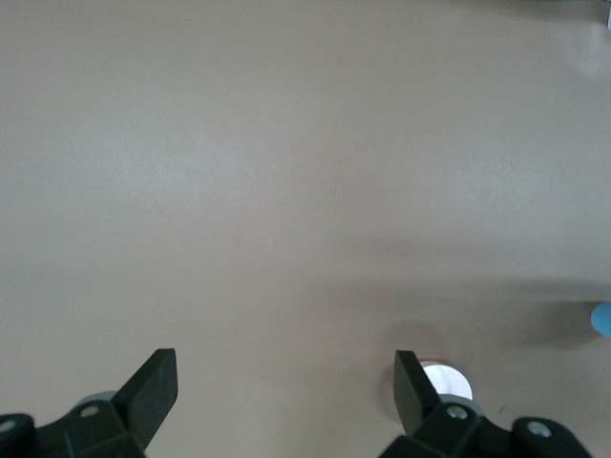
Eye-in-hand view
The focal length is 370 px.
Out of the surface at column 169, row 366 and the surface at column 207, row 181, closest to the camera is the surface at column 169, row 366.
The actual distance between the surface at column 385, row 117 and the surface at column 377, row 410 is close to 0.495 m.
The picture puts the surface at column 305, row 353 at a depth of 0.624 m.
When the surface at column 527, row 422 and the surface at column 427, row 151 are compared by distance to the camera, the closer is the surface at column 527, row 422.
